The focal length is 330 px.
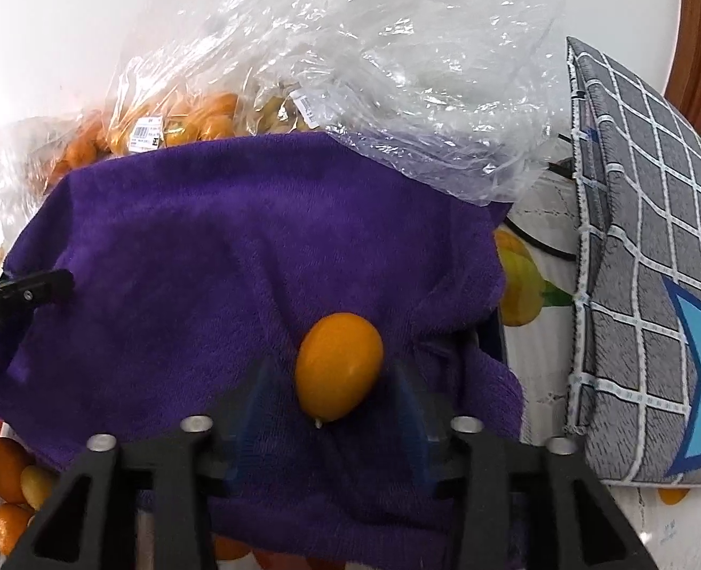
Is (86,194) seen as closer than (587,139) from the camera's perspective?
No

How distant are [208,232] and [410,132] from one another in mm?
137

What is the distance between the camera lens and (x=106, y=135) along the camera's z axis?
0.269m

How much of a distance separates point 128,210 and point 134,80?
0.564ft

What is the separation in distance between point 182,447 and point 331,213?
154 mm

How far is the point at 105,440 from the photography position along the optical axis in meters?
0.059

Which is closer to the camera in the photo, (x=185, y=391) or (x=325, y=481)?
(x=325, y=481)

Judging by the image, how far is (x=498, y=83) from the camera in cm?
15.3

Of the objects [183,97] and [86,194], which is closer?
[86,194]

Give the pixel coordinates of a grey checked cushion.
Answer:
(655, 262)

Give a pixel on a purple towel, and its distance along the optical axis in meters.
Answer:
(218, 244), 0.184 meters

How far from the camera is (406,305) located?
151 millimetres

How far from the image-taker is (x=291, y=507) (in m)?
0.103

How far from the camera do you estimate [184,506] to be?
4.5 centimetres

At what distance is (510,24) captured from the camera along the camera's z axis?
0.391ft

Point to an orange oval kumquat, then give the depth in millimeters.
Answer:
(337,366), 101 millimeters

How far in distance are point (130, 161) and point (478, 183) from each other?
246mm

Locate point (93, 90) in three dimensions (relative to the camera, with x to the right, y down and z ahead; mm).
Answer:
(-351, -269, 289)

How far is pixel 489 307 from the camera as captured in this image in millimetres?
119

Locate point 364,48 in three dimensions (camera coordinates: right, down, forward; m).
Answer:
(0.012, -0.164, 0.186)
